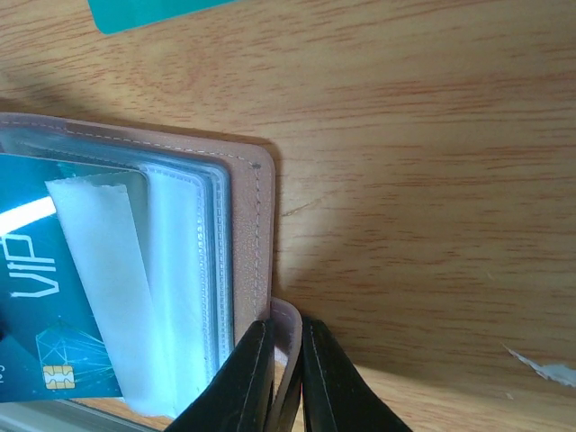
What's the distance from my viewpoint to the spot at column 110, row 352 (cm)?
About 10.5 cm.
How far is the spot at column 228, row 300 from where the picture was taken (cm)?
About 9.1 cm.
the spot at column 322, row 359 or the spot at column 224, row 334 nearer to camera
The spot at column 322, row 359.
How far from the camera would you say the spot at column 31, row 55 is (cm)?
About 8.9 cm.
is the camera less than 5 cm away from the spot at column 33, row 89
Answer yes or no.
No.
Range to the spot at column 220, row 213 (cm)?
About 8.2 cm.
